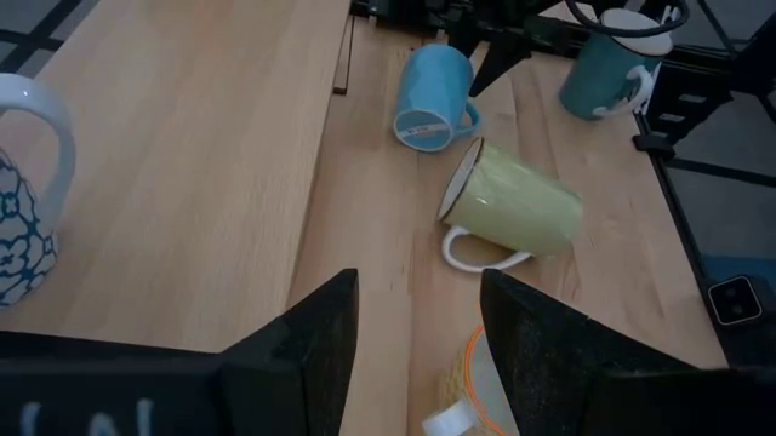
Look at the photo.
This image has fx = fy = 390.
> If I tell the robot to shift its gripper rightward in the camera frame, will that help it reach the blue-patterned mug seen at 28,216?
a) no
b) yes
a
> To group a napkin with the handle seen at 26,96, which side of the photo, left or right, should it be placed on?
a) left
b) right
a
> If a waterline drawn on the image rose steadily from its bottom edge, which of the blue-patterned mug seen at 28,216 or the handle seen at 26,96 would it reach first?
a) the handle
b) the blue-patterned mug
b
